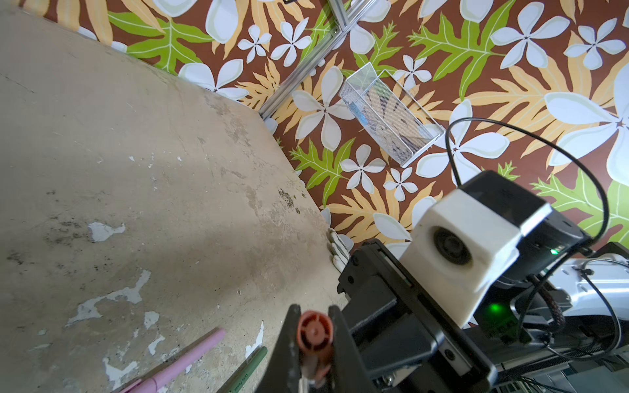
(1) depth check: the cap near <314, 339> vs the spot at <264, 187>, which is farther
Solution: spot at <264, 187>
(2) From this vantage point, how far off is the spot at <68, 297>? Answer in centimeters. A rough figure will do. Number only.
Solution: 18
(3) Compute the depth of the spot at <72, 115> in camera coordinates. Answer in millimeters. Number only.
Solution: 268
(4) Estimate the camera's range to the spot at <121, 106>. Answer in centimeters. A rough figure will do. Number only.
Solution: 33
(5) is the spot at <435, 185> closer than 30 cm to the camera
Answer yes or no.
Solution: no
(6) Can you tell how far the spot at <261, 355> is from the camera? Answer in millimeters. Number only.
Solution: 279
